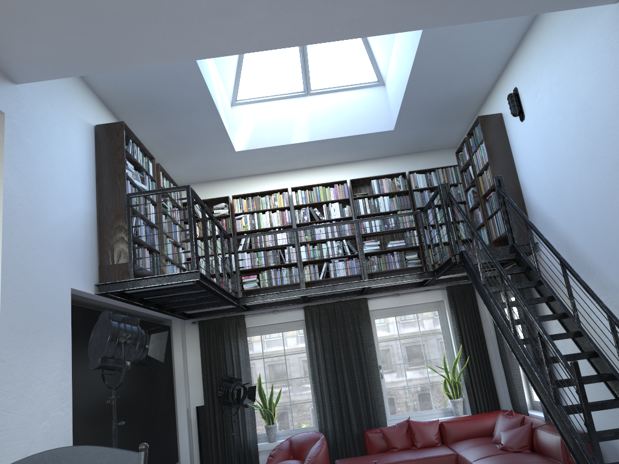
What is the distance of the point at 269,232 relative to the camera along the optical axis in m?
7.24

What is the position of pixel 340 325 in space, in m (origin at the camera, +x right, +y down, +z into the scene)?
(0.45, 1.65, 7.71)

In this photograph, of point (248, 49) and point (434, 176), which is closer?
point (248, 49)

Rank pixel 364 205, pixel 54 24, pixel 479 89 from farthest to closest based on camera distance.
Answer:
1. pixel 364 205
2. pixel 479 89
3. pixel 54 24

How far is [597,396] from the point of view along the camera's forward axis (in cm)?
508

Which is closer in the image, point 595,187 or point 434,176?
point 595,187

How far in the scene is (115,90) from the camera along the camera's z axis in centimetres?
553

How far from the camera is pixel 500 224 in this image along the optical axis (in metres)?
6.23

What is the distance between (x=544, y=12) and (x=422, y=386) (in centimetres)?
542

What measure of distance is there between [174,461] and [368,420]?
260 centimetres

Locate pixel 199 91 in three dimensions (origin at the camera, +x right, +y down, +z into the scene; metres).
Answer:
(-1.18, -1.28, 5.77)

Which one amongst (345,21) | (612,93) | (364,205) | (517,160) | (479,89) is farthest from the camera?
(364,205)

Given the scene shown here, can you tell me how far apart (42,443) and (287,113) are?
515 centimetres

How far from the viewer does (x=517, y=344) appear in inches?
182

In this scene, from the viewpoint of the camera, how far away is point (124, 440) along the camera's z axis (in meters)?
5.35

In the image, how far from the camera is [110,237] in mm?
5056

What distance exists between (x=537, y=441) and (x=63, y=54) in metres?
5.75

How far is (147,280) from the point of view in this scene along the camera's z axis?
16.0 feet

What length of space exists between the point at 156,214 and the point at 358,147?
3189 mm

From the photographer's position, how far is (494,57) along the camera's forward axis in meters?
5.91

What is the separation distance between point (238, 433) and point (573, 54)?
610 cm

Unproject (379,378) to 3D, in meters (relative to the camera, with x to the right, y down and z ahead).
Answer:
(0.99, 2.36, 7.53)
